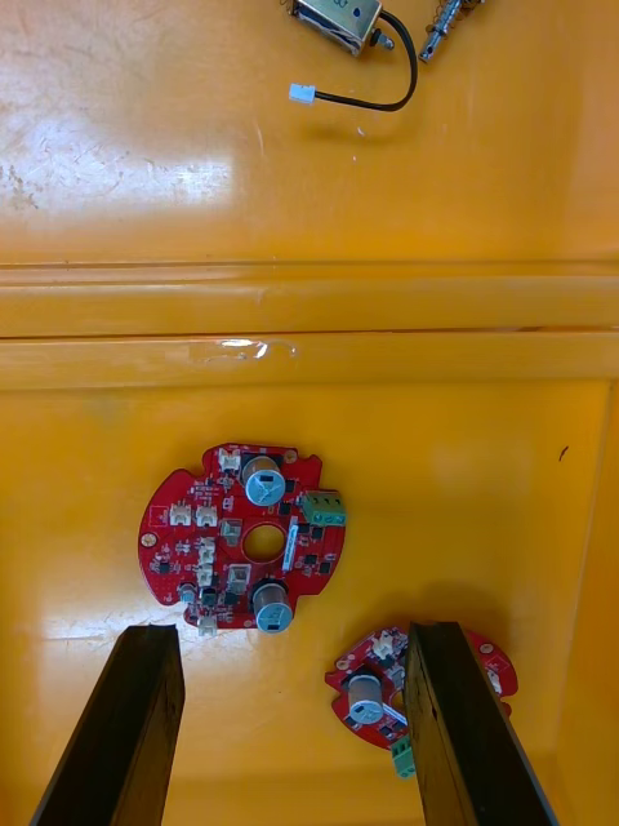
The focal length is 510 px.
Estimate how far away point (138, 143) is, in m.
0.19
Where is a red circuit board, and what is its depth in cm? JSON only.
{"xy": [167, 558], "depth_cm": 22.1}
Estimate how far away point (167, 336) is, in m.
0.15
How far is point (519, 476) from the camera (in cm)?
23.5
